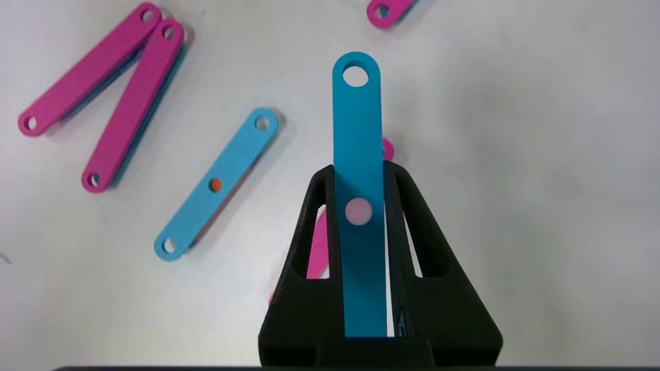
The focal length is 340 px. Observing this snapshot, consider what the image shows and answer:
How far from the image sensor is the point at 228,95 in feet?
0.74

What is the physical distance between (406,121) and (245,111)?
0.11 m

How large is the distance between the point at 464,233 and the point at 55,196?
11.23 inches

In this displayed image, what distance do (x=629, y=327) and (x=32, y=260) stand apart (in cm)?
39.7

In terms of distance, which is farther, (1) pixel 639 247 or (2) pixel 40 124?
(2) pixel 40 124

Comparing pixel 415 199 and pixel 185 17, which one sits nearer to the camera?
pixel 415 199

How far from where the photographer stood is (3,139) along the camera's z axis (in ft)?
0.81

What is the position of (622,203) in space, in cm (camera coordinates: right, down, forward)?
(17.2, 0.8, 19.8)

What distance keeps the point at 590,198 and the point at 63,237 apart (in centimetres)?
35.2

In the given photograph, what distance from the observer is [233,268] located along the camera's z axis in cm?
22.4

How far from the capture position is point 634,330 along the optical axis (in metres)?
0.20

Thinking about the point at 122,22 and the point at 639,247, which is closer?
the point at 639,247

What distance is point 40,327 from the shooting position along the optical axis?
241 mm

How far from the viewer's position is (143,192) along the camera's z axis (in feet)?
0.76

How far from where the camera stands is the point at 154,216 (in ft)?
0.76

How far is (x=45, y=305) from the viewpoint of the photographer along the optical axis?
24.1 centimetres

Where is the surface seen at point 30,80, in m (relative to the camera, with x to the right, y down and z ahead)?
(-0.222, -0.081, 0.245)

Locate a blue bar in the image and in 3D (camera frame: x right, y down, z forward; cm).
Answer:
(358, 154), at (0.9, -1.3, 12.3)
